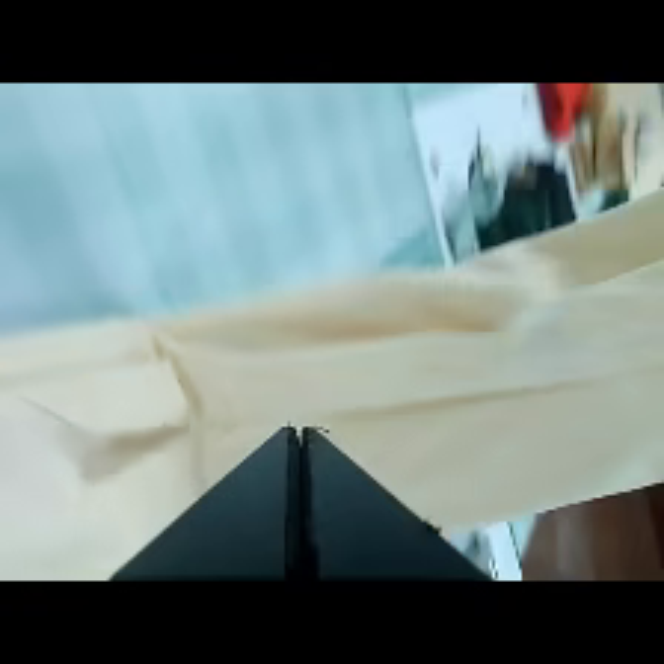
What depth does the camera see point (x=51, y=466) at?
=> 35.4 cm
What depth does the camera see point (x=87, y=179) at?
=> 37.3 cm
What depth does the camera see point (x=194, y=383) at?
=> 43.4 cm
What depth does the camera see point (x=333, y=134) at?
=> 58.3 cm
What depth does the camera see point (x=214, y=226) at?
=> 45.8 cm
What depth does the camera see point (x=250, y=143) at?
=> 48.8 cm
